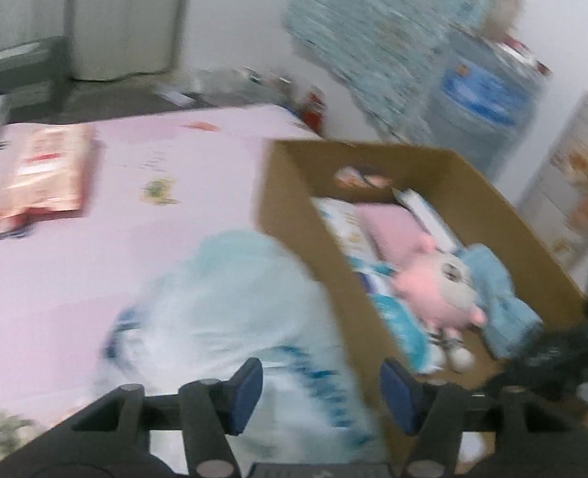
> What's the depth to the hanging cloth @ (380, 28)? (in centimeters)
about 124.3 cm
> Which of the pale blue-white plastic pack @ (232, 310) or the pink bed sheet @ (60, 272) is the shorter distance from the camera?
the pale blue-white plastic pack
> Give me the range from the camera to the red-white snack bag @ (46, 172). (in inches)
about 14.6 in
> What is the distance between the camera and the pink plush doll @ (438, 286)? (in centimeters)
about 33.1 cm
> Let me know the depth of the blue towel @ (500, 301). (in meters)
about 0.372 m
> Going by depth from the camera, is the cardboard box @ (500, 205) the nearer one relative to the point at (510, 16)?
yes
